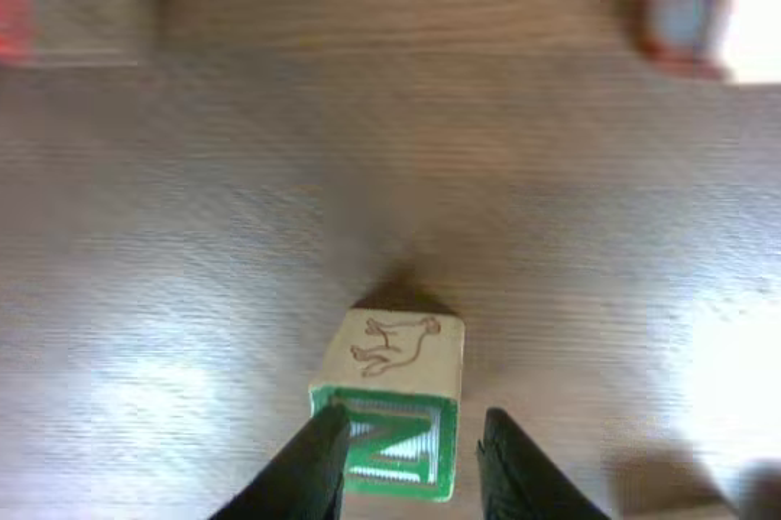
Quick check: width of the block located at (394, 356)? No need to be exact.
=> 1 inch
